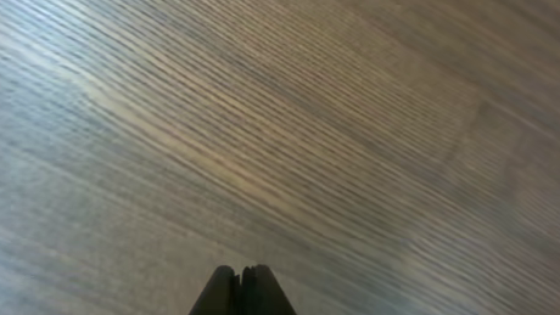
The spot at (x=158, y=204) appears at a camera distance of 16 cm.
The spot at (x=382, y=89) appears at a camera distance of 19 cm.
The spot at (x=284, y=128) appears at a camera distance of 18 cm.
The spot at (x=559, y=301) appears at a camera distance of 21 cm.
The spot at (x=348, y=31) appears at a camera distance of 19 cm.
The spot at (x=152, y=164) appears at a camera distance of 16 cm.
